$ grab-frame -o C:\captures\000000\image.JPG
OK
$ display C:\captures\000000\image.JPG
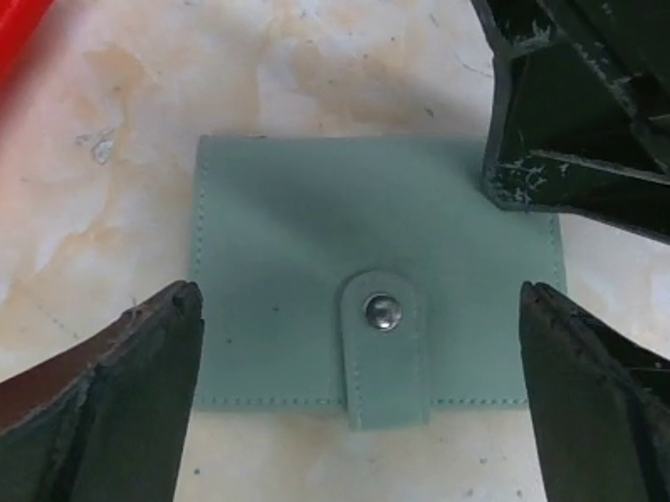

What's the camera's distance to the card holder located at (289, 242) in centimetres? 20.7cm
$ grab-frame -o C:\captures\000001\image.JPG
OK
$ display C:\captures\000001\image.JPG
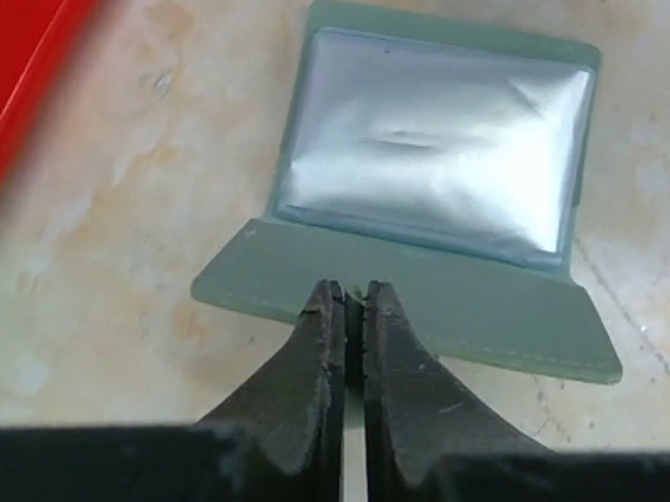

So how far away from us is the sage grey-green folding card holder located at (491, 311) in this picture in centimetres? 19.0cm
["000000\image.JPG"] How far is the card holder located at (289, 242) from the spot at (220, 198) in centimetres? 2.5cm
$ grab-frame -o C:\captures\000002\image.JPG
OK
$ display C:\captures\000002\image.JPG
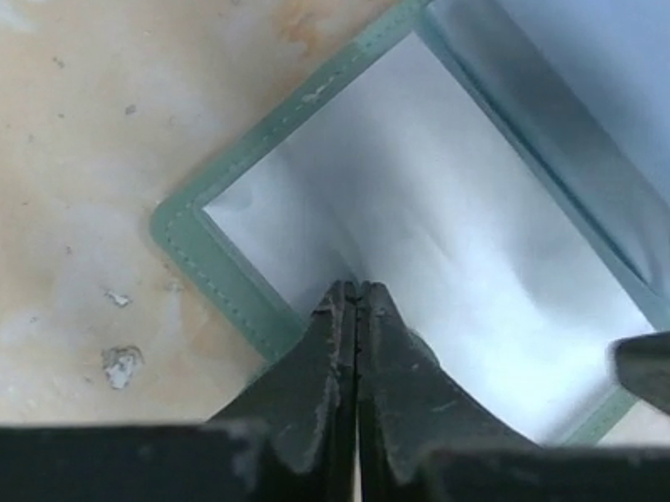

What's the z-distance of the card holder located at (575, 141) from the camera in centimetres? 16.5cm
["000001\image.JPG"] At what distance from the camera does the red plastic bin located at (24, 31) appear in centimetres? 22.9cm
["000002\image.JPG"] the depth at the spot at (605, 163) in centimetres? 16.6cm
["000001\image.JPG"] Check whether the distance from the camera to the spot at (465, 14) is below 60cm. Yes
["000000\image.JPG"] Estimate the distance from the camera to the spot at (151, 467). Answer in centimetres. 11.6cm
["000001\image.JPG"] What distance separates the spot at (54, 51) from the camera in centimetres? 23.6cm
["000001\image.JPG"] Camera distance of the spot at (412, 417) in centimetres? 8.3cm
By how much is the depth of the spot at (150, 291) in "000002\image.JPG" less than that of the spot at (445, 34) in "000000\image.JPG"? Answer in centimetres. 7.3cm
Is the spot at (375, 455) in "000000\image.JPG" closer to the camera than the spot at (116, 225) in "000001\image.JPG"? Yes
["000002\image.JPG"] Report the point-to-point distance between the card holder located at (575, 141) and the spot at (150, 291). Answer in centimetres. 10.1cm
